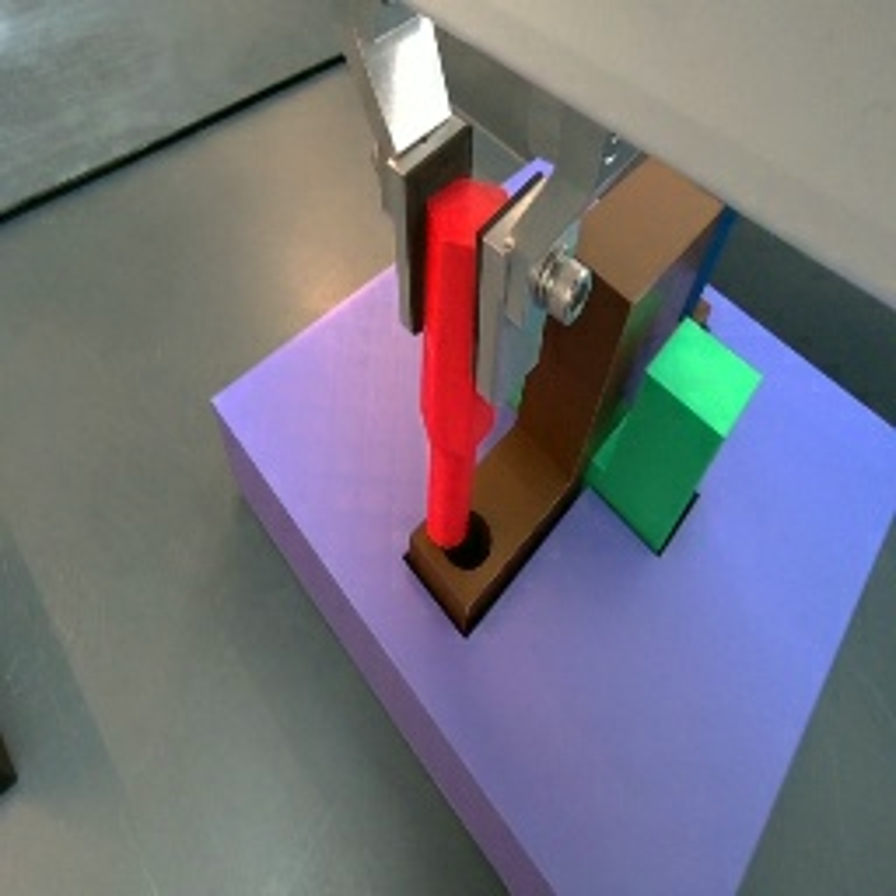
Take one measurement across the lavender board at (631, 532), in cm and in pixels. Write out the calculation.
Physical size: about 24.1 cm
Edge pixels: (382, 702), (839, 391)
Apparent size = sqrt((839 - 382)^2 + (702 - 391)^2) = 553 px
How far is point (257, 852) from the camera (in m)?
0.206
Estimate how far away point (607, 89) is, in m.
0.069
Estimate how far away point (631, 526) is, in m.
0.220
